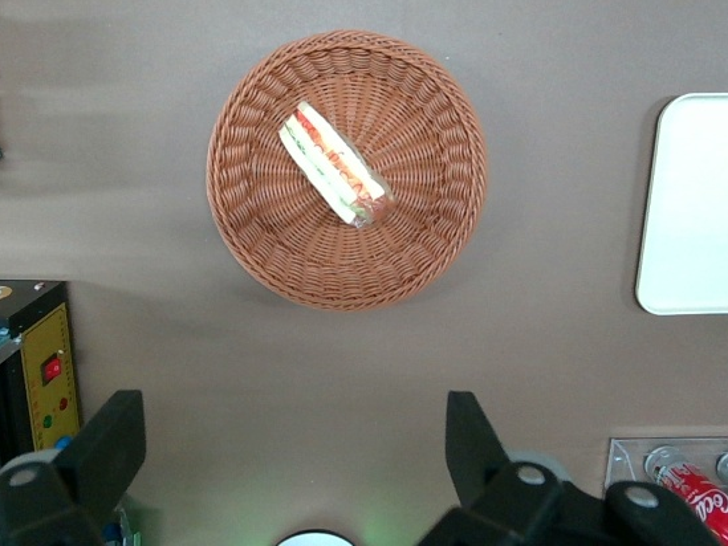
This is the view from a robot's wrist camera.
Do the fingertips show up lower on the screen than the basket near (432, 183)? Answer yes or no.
yes
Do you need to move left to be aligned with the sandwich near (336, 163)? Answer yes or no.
no
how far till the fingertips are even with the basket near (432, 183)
43.1cm
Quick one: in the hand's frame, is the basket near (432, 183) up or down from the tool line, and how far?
4.0cm up
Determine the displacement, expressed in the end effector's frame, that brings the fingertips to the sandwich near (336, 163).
1.3cm to the right, 6.4cm up, 34.9cm forward
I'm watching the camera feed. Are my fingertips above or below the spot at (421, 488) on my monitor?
above
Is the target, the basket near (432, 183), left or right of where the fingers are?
right
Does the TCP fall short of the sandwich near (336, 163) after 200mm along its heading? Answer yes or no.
yes
